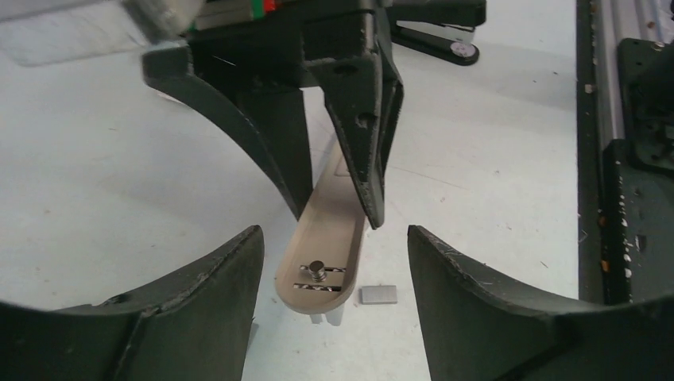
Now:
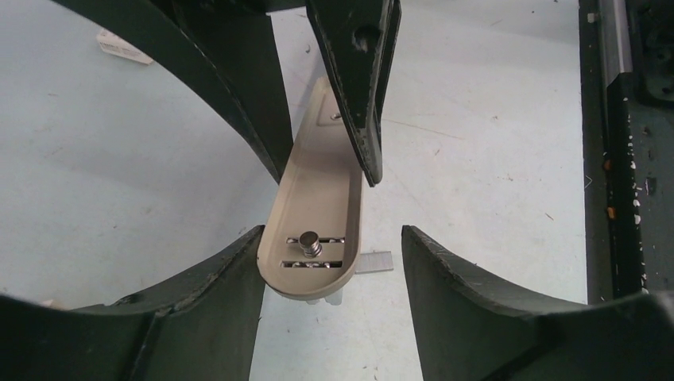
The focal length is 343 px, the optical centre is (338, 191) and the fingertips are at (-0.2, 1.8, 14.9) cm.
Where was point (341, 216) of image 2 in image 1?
[344, 251]
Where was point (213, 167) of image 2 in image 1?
[242, 201]
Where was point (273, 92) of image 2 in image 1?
[299, 148]
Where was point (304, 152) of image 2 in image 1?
[321, 199]
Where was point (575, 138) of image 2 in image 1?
[571, 194]
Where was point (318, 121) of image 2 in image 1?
[336, 172]
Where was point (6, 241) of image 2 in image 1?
[59, 252]
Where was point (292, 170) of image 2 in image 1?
[310, 212]
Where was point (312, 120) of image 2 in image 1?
[331, 171]
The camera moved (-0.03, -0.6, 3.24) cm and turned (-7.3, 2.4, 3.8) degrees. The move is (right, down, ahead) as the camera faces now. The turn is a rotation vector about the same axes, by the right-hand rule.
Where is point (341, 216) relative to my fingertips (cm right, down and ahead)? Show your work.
Match in image 1: (344, 251)
Lens distortion: small
Without the rotation = (344, 251) rotated by (7.3, -2.4, -3.8) degrees = (332, 207)
Parallax in x = 332 − 341 = -9 px, too small to triangulate
Estimated depth ≈ 13.8 cm
Right of the camera = (x − centre x) × depth / focal length = (341 − 338) × 13.8 / 343 = 0.1 cm
Down from the camera = (y − centre y) × depth / focal length = (216 − 191) × 13.8 / 343 = 1.0 cm
From the fingertips = (right, down, depth) − fingertips = (0.1, 1.0, 13.8) − (-0.2, 1.8, 14.9) = (0.3, -0.8, -1.1) cm
Between the fingers? maybe
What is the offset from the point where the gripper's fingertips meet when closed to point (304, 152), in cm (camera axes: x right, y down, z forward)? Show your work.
Match in image 1: (321, 199)
Lens distortion: small
Without the rotation = (321, 199) rotated by (7.3, -2.4, -3.8) degrees = (306, 157)
Parallax in y = 157 − 152 = 5 px, too small to triangulate
Estimated depth ≈ 17.1 cm
Right of the camera = (x − centre x) × depth / focal length = (304 − 338) × 17.1 / 343 = -1.7 cm
Down from the camera = (y − centre y) × depth / focal length = (152 − 191) × 17.1 / 343 = -1.9 cm
From the fingertips = (right, down, depth) − fingertips = (-1.7, -1.9, 17.1) − (-0.2, 1.8, 14.9) = (-1.5, -3.7, 2.2) cm
Between the fingers? no
